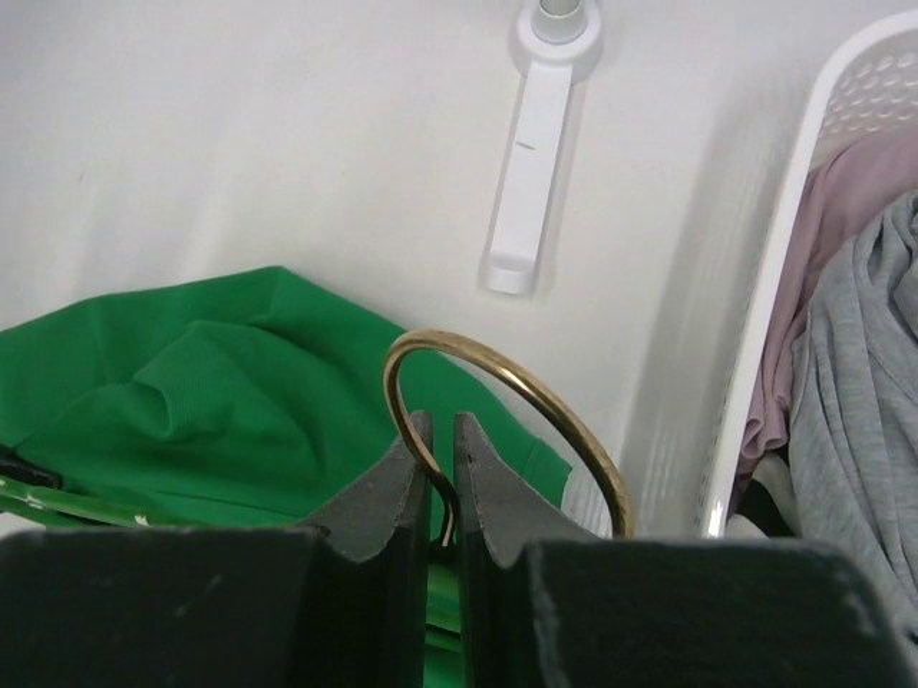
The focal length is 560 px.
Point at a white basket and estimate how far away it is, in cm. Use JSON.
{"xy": [703, 364], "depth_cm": 33.8}
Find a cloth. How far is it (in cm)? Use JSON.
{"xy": [875, 171], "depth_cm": 30.3}
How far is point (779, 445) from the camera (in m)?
0.250
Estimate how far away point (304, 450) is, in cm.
28.4
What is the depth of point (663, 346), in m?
0.342
